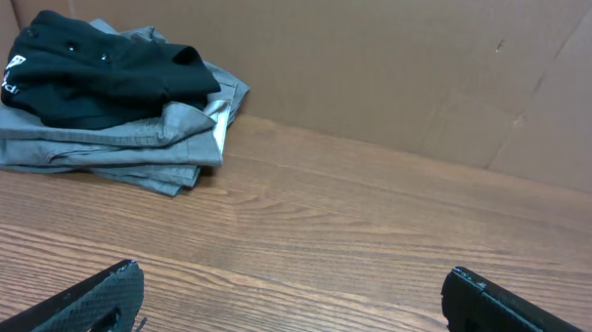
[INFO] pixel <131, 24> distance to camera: 54.7cm.
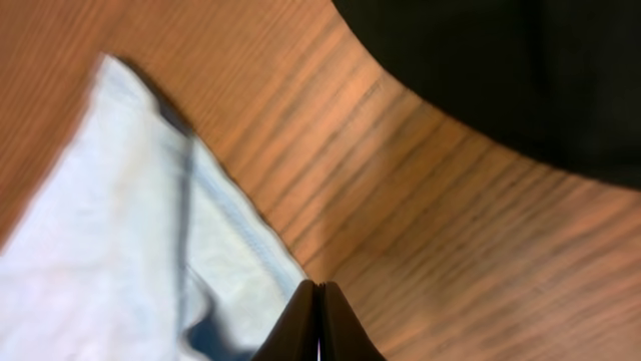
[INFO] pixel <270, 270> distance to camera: 16.1cm.
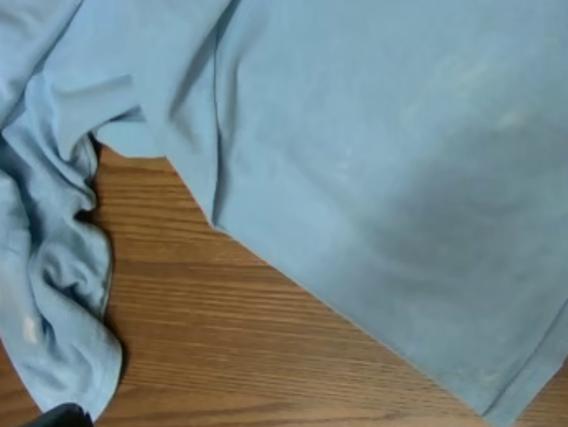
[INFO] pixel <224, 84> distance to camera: 29.3cm.
